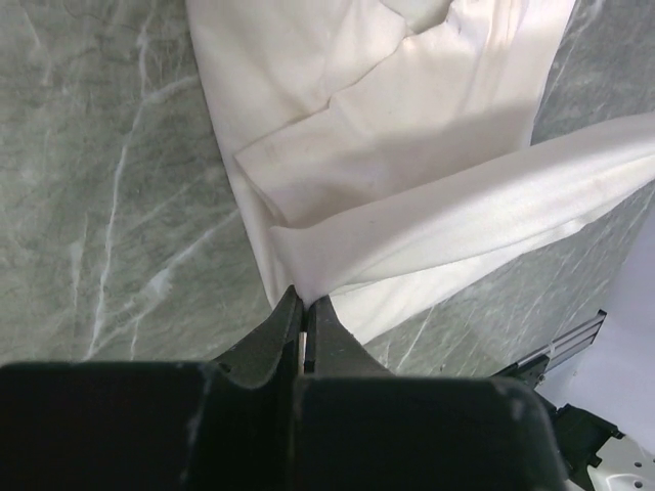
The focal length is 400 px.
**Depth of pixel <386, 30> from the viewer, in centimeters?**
21.2 centimeters.

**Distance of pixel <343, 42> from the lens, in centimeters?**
20.1 centimeters.

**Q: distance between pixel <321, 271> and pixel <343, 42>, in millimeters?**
127 millimeters.

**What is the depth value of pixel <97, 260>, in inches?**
7.5 inches.

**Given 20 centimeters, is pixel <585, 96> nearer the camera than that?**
No.

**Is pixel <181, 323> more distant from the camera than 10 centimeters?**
Yes.

